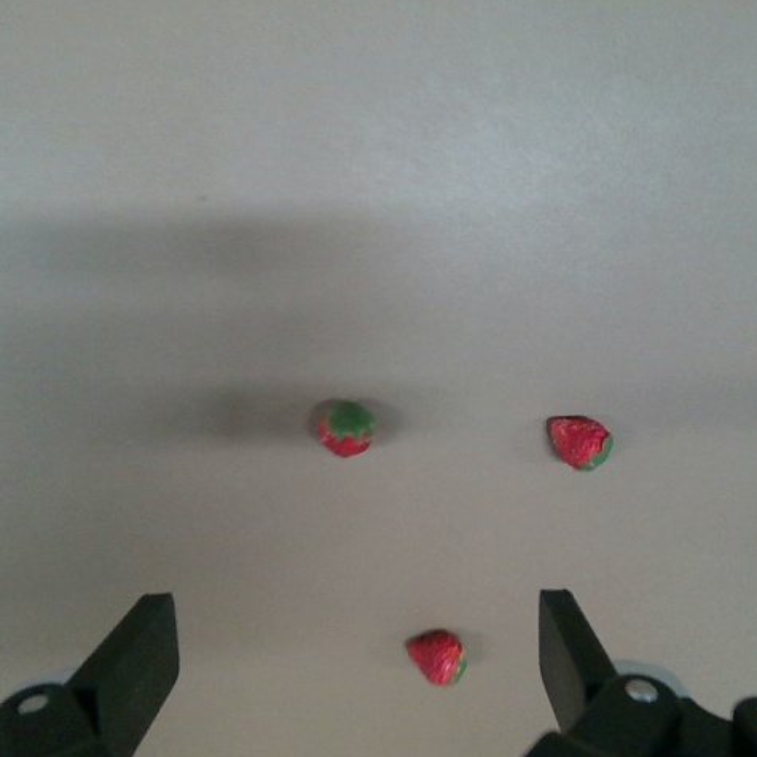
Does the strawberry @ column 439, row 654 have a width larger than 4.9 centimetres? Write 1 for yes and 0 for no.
0
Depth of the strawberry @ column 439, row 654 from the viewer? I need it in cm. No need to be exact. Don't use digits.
Forty centimetres.
